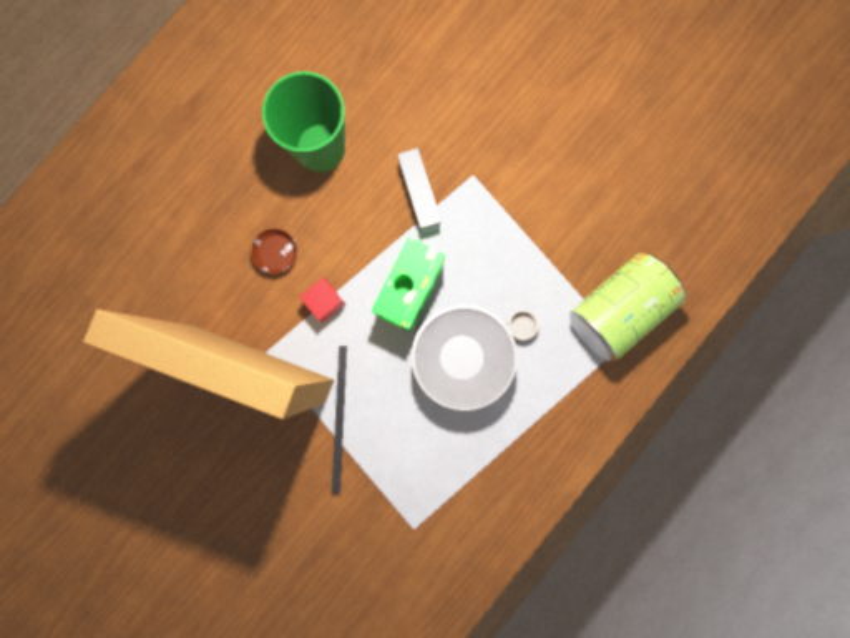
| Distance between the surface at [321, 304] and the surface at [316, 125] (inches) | 8.8 inches |
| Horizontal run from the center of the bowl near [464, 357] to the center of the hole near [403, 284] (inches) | 4.0 inches |
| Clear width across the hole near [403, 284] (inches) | 0.9 inches |
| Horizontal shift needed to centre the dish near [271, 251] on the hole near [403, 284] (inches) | 6.3 inches |
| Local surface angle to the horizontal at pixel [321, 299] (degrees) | 0° |
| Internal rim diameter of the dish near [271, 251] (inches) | 2.0 inches |
